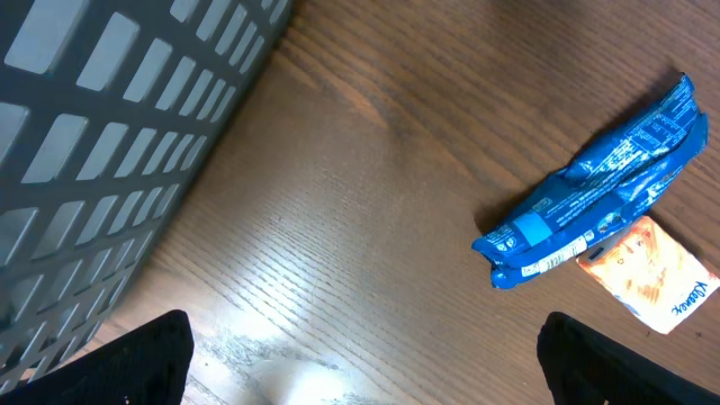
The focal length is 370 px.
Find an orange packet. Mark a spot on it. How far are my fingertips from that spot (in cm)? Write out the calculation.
Where the fingertips would meet: pixel (359, 332), depth ≈ 9.5 cm
Orange packet: pixel (641, 264), depth ≈ 24.9 cm
Forward = object depth − fingertip depth = 24.9 − 9.5 = 15.4 cm
Right of the fingertips ≈ 19.3 cm
Down from the fingertips ≈ 0.9 cm
Straight-line distance = √(forward² + right² + down²) = √(15.4² + 19.3² + 0.9²) = 24.7 cm
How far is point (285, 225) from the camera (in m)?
0.29
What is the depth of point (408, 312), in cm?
28.9
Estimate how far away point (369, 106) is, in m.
0.28
